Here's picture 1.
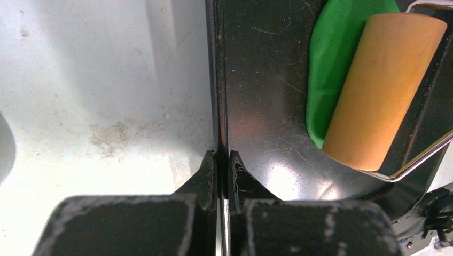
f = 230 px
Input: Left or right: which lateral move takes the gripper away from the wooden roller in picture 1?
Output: Left.
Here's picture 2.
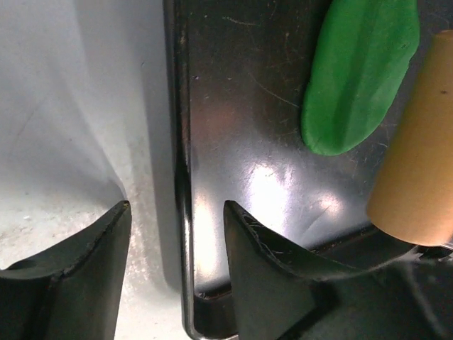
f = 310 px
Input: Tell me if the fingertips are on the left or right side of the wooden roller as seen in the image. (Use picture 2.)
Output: Left.
